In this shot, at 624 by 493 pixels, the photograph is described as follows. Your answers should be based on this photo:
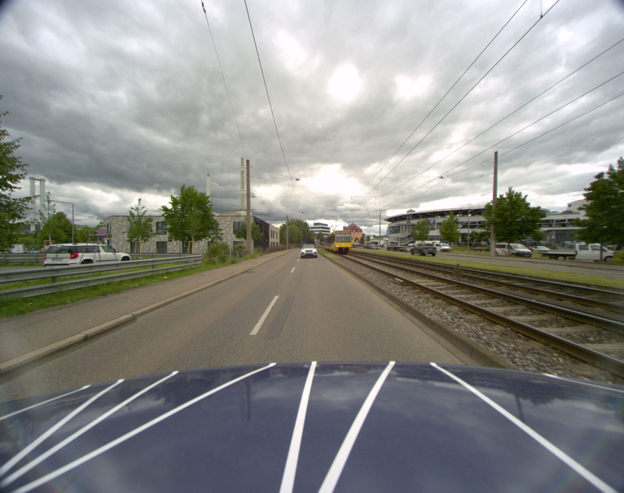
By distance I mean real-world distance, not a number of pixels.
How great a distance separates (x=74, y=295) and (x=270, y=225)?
186 feet

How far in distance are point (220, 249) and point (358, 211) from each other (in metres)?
16.7

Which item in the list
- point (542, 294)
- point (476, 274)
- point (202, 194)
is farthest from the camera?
point (202, 194)

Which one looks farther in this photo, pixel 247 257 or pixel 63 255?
pixel 247 257

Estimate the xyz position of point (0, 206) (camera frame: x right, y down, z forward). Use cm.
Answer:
(-852, -111, 642)

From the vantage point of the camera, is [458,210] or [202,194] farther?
[458,210]

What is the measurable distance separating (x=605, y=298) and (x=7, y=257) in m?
16.1

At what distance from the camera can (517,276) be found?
10.5 meters

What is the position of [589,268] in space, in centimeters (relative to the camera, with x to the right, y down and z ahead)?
(1946, 156, 1604)

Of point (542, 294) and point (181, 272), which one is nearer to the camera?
point (542, 294)

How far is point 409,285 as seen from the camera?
30.3 ft

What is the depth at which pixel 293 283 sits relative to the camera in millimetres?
10049

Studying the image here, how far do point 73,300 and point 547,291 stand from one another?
15099 millimetres

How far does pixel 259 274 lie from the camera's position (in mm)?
14030

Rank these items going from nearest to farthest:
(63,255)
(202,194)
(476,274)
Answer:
(476,274)
(63,255)
(202,194)

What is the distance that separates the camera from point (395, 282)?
9672 mm

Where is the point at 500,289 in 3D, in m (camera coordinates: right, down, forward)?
(6.60, 1.50, 8.03)

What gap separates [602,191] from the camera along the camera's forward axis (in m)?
16.3

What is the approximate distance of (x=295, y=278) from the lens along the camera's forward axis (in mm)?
11230

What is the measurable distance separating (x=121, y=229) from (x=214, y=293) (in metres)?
50.1

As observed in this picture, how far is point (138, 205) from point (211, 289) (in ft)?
50.6

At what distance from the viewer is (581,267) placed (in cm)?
1670

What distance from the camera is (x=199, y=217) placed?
2842 cm
